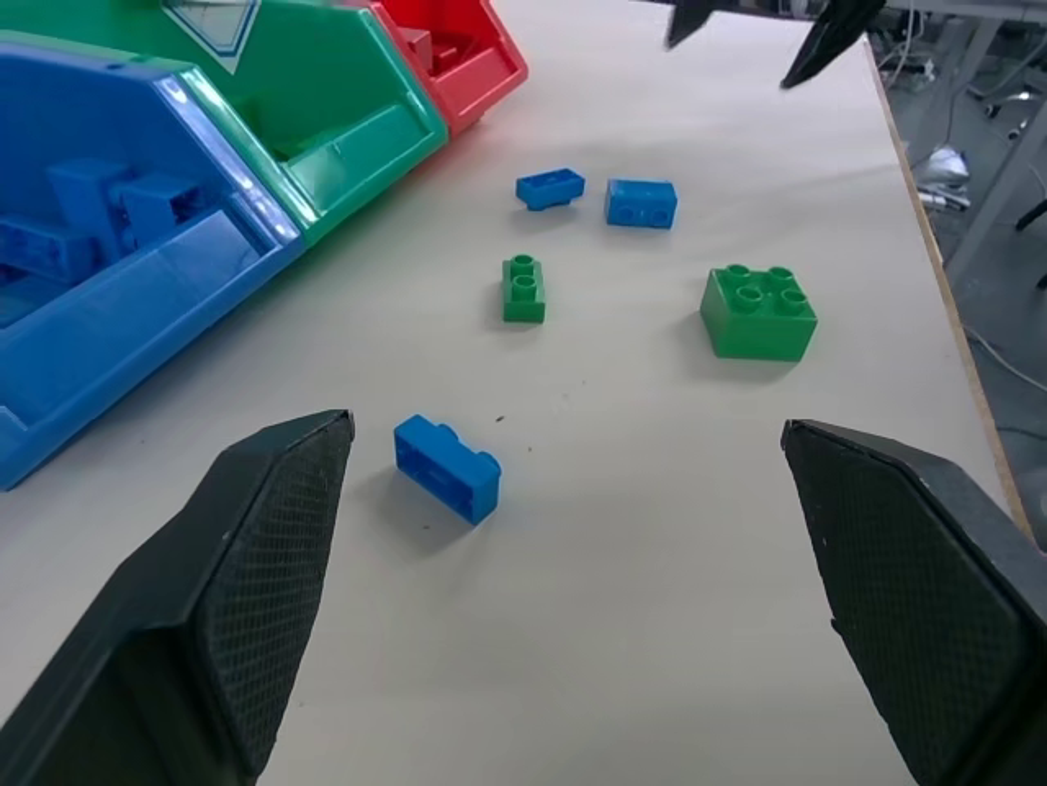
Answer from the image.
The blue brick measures 1.7 cm across.
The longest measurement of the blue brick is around 3.4 cm.
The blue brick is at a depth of 16.4 cm.
